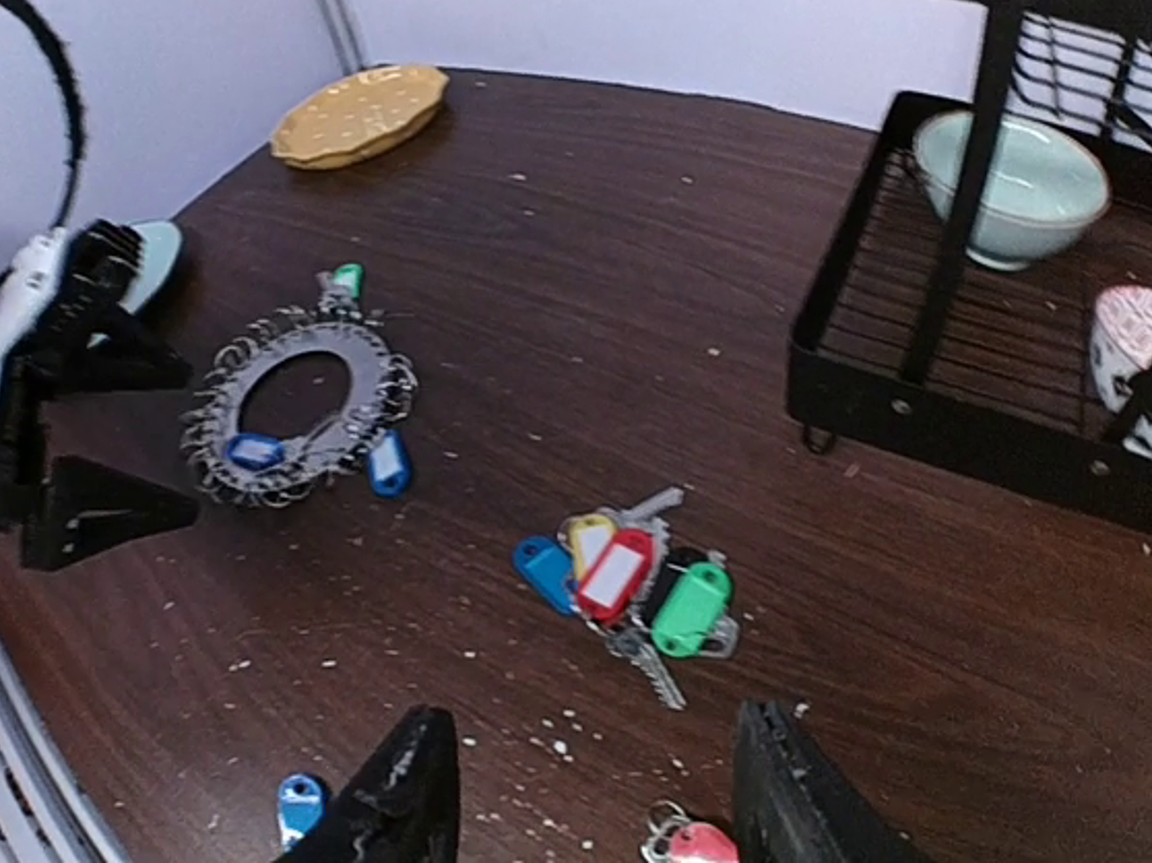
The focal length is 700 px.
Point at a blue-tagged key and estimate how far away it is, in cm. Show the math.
Location: (544, 562)
Endpoints: (536, 590), (571, 555)
Apparent size = sqrt((571 - 536)^2 + (590 - 555)^2) = 49 px
Actual size: about 2.4 cm
Distance = focal length * actual size / apparent size = 700 * 2.4 / 49 = 34.3 cm
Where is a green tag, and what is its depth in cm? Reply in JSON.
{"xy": [690, 614], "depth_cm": 28.7}
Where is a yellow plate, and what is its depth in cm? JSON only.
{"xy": [364, 114], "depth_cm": 68.6}
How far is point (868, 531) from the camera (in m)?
0.306
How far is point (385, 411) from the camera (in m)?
0.407
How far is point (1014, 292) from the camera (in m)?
0.370
